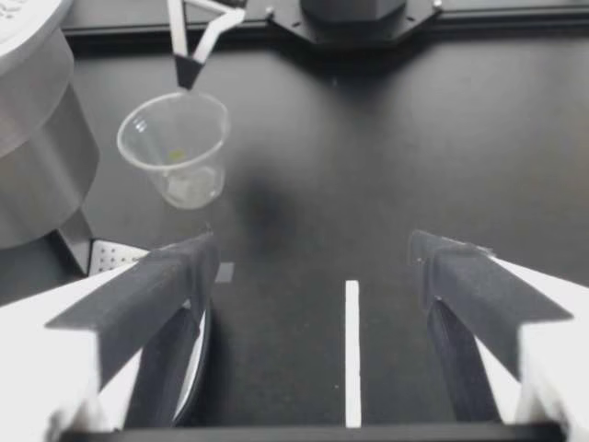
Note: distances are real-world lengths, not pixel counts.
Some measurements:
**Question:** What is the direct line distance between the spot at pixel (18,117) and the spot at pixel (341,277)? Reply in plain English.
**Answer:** A straight line from the spot at pixel (18,117) to the spot at pixel (341,277) would be 283mm long.

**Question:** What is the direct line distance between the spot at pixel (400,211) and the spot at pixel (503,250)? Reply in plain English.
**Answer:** A straight line from the spot at pixel (400,211) to the spot at pixel (503,250) would be 88mm long.

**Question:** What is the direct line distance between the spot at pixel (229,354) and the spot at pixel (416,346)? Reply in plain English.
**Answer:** A straight line from the spot at pixel (229,354) to the spot at pixel (416,346) would be 134mm long.

